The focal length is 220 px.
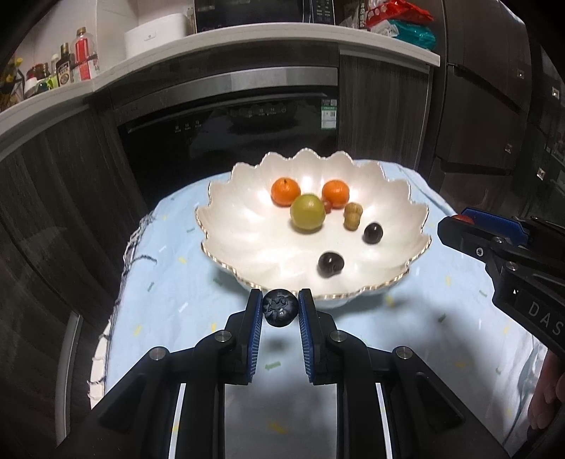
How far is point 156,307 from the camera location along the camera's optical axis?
0.221 metres

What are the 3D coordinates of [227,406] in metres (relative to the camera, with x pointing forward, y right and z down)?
(0.146, -0.046, 0.146)

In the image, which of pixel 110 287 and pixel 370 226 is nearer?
pixel 370 226

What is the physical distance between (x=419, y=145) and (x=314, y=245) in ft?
2.022

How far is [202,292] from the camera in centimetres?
23.7

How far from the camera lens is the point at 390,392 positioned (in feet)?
0.175

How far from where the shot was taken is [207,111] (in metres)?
0.432

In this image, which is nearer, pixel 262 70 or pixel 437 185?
pixel 262 70

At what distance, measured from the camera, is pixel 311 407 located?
14.3 centimetres

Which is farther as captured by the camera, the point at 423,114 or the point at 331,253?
the point at 423,114

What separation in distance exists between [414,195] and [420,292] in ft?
0.718

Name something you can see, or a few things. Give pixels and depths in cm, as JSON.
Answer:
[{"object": "blueberry", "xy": [280, 307], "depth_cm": 11.4}, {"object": "blue-clothed counter", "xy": [198, 290], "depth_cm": 23.9}, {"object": "green fruit", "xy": [307, 213], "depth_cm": 26.9}]

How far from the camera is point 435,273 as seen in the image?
0.741 feet

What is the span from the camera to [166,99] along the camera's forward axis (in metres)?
0.381

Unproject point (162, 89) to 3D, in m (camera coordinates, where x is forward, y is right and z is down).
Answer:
(0.362, -0.276, -0.358)

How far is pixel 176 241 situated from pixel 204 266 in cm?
7.6

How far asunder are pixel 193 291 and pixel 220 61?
48.0 cm

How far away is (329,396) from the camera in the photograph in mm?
149
